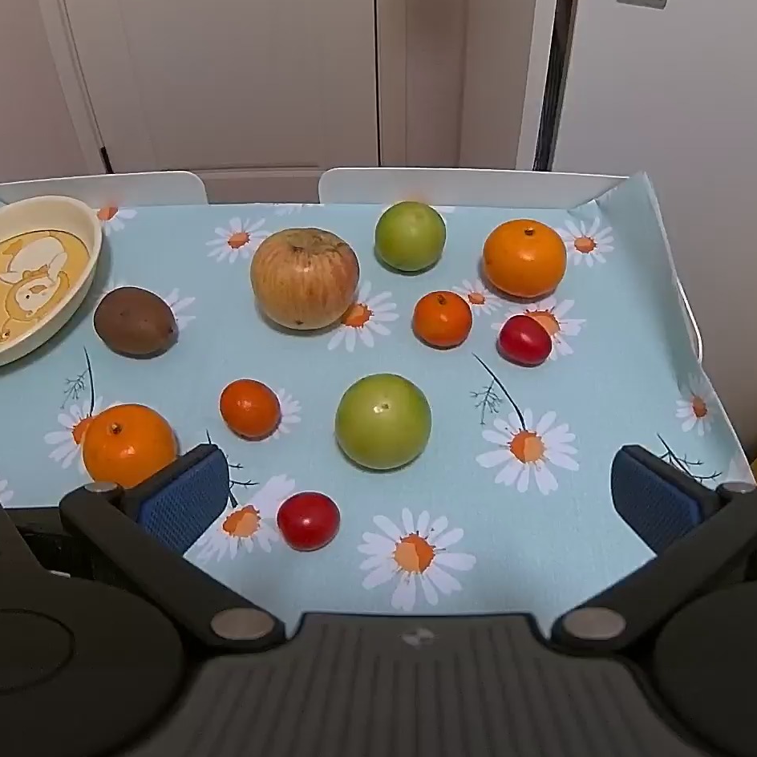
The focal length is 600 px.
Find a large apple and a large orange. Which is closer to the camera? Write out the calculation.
Large apple: pixel (382, 414), depth ≈ 31.1 cm
Large orange: pixel (525, 255), depth ≈ 40.9 cm
Comparison: 31.1 < 40.9
Closer to the camera: large apple
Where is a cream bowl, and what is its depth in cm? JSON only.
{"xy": [22, 281], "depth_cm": 43.6}
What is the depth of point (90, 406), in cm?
36.3
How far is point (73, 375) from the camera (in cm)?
38.1
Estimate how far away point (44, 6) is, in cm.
109.0
